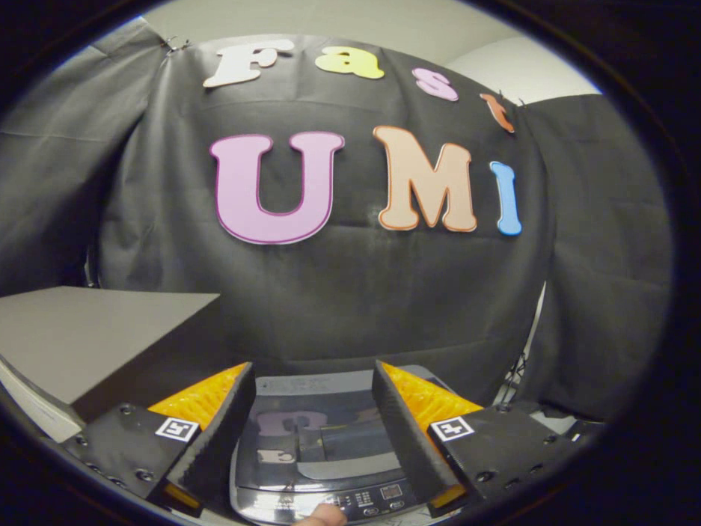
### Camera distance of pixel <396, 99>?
556mm

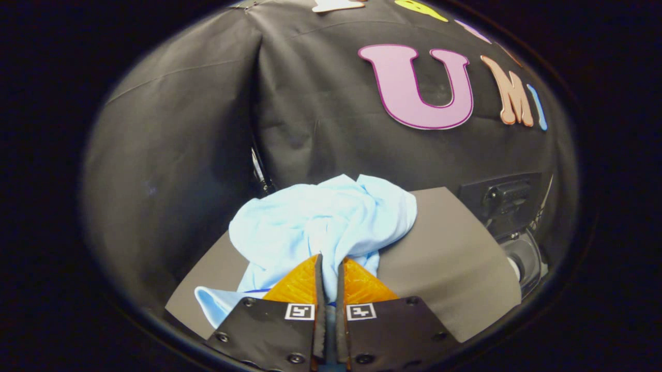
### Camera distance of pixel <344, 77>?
326mm

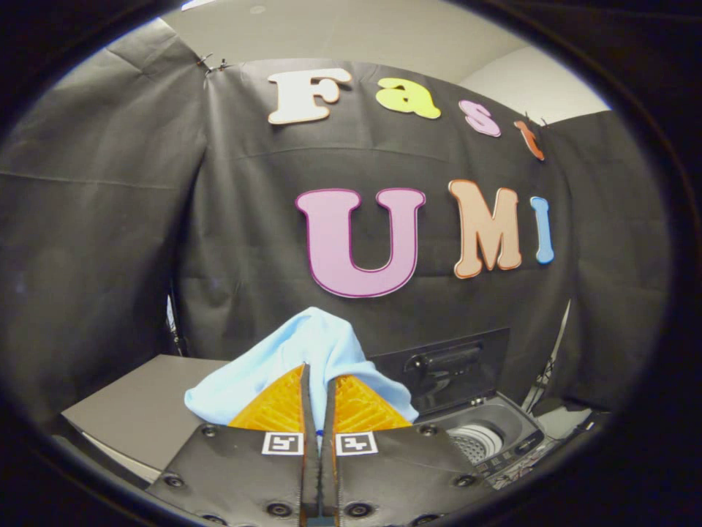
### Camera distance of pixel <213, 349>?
473mm

